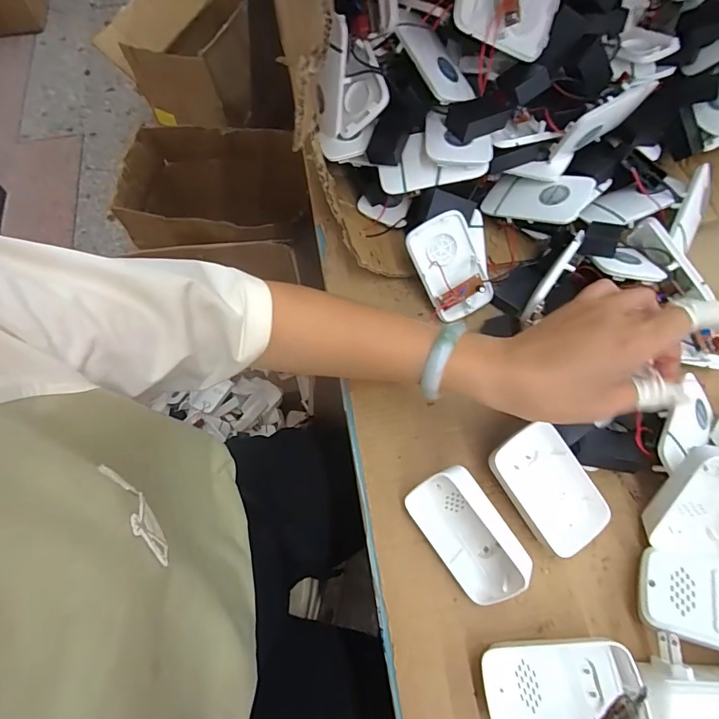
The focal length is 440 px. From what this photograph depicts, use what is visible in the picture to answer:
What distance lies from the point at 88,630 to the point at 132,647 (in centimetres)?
3.6

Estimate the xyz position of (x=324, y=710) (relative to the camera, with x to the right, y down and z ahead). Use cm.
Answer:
(-3.8, 38.3, 47.8)

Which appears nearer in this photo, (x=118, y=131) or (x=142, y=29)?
(x=142, y=29)

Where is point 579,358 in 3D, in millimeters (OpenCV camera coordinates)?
(135, -1, 270)

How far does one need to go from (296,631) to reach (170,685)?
0.995ft

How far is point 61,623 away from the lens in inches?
7.47

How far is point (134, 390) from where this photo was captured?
27.7 cm

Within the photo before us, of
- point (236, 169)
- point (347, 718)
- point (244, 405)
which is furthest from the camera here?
point (236, 169)

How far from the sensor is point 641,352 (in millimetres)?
259

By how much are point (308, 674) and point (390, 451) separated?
1.034 feet

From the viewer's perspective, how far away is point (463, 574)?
1.109ft

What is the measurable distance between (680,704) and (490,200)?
0.422m

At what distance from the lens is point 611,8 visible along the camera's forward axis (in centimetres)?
37.5

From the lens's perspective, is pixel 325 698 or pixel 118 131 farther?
pixel 118 131

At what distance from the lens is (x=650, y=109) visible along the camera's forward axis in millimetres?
454

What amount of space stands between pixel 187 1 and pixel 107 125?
20.92 inches

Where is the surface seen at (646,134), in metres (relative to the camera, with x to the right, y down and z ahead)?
(0.301, -0.236, 0.458)

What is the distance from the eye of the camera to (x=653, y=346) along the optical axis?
0.259 meters

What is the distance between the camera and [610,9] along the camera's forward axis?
0.376 meters

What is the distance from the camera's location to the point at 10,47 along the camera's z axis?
1.771m

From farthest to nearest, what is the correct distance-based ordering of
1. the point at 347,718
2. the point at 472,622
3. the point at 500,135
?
the point at 347,718 > the point at 500,135 > the point at 472,622

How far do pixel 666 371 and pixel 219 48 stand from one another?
4.697 feet

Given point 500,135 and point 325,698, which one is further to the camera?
point 325,698
